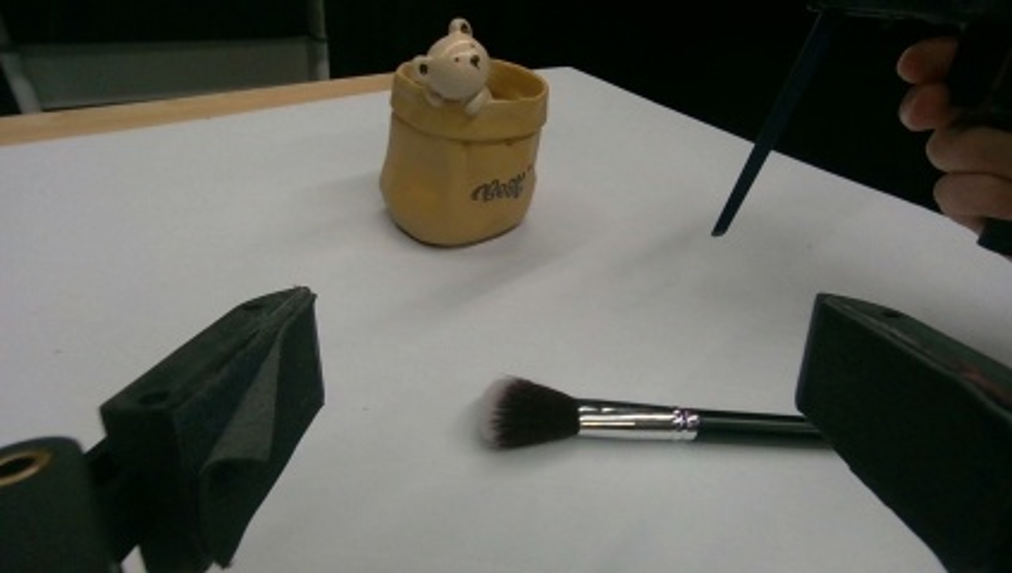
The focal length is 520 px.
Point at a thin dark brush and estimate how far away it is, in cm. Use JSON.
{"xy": [533, 414], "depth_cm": 18.0}
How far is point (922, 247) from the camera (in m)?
0.36
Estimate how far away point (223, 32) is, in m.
1.44
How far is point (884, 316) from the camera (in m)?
0.08
